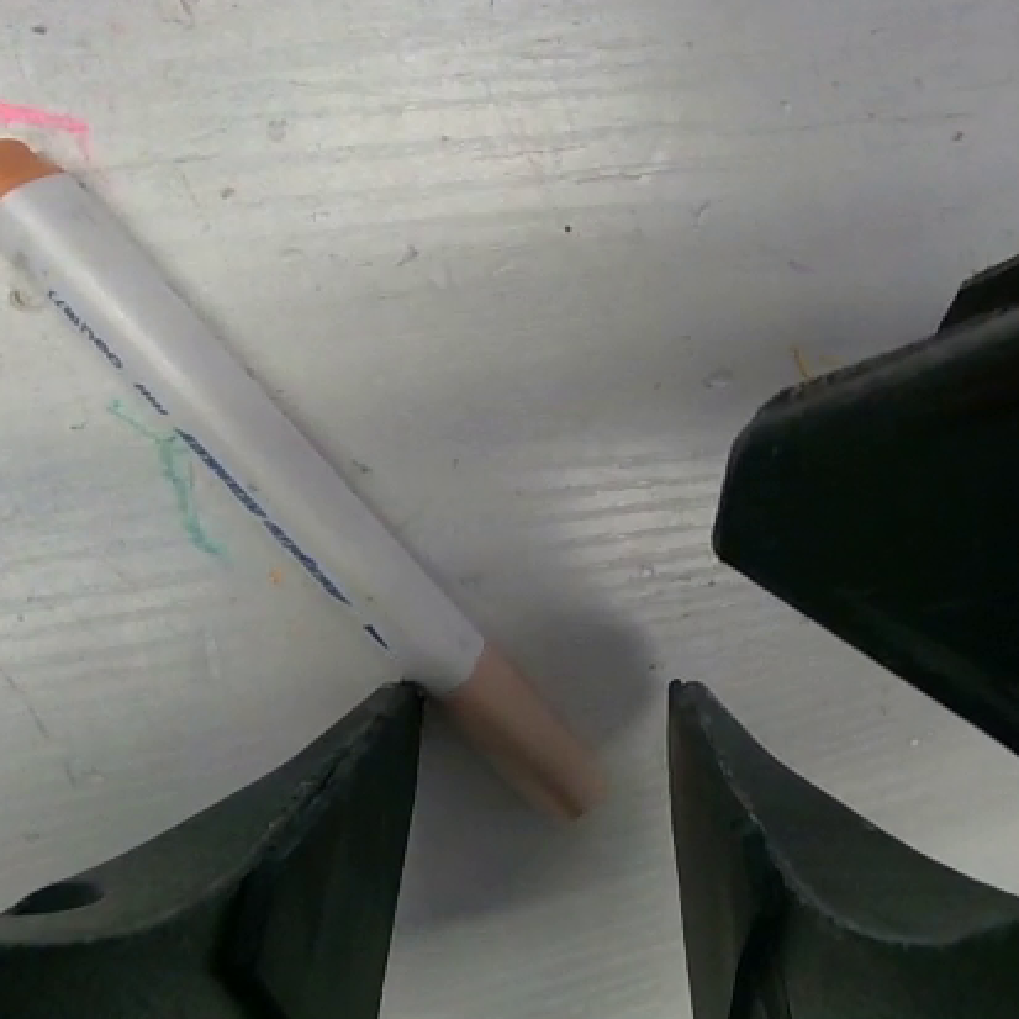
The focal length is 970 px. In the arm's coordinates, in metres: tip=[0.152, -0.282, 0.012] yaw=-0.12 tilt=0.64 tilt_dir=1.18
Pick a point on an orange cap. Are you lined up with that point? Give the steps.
Orange cap: pixel (524, 731)
Where the gripper would land if it went straight down: (539, 691)
Offset right in the picture ≈ -0.003 m
Offset up in the picture ≈ -0.005 m
Picture right, in the arm's axes = (cos(yaw), sin(yaw)) = (cos(-0.12), sin(-0.12)) = (0.993, -0.120)
Picture up, in the arm's axes = (-sin(yaw), cos(yaw)) = (0.120, 0.993)
Move = offset right × picture right + offset up × picture up = -0.003 × (0.993, -0.120) + (-0.005) × (0.120, 0.993) = (-0.004, -0.005) m
New position = tip + move = (0.152, -0.282) + (-0.004, -0.005) = (0.148, -0.287) m
Distance to move = √((-0.004)² + (-0.005)²) = 0.006 m
Lined up (within 0.02 m)? 0.006 < 0.02, so yes
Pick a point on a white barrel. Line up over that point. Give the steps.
White barrel: pixel (201, 415)
Where the gripper would land if it went straight down: (539, 691)
Offset right in the picture ≈ -0.049 m
Offset up in the picture ≈ 0.044 m
Picture right, in the arm's axes = (cos(yaw), sin(yaw)) = (cos(-0.12), sin(-0.12)) = (0.993, -0.120)
Picture up, in the arm's axes = (-sin(yaw), cos(yaw)) = (0.120, 0.993)
Move = offset right × picture right + offset up × picture up = -0.049 × (0.993, -0.120) + 0.044 × (0.120, 0.993) = (-0.043, 0.050) m
New position = tip + move = (0.152, -0.282) + (-0.043, 0.050) = (0.109, -0.232) m
Distance to move = √((-0.043)² + 0.050²) = 0.066 m
Lined up to begin with (within 0.02 m)? 0.066 ≥ 0.02, so no
